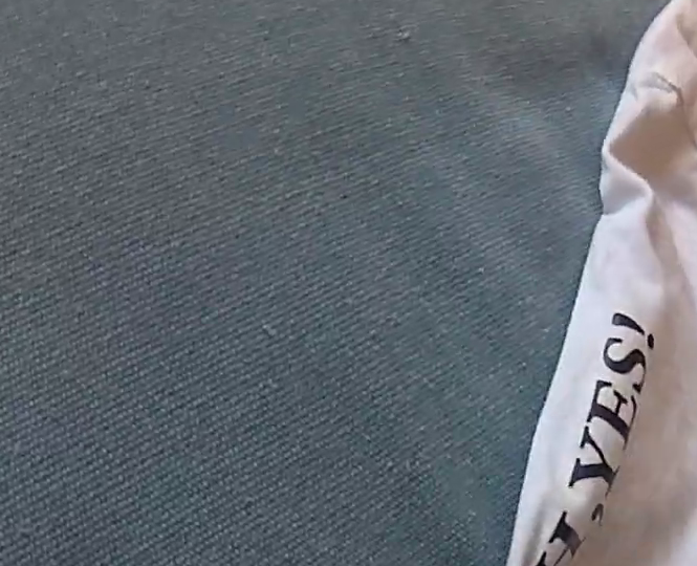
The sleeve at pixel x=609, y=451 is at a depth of 17.3 centimeters.
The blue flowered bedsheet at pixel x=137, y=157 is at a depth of 17.8 centimeters.
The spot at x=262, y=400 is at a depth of 17.0 centimeters.
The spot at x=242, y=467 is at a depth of 16.3 centimeters.
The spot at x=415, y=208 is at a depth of 20.2 centimeters.
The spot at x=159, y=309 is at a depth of 16.8 centimeters.
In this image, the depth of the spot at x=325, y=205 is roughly 19.2 centimeters.
